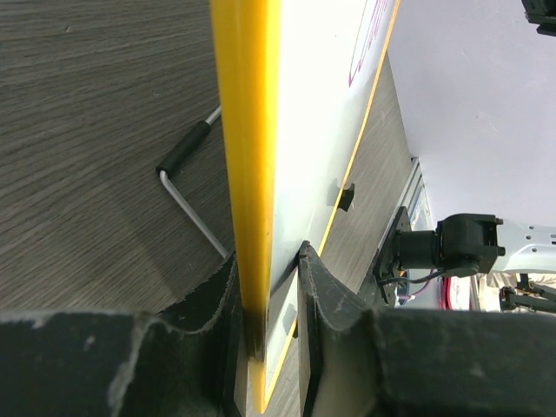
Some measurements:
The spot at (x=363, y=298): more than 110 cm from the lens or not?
no

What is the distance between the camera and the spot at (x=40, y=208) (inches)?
6.0 in

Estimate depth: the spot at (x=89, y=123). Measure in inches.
6.9 in

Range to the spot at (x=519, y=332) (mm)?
33 mm

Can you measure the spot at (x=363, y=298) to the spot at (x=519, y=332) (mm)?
439 mm

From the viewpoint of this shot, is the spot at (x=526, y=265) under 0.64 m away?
yes

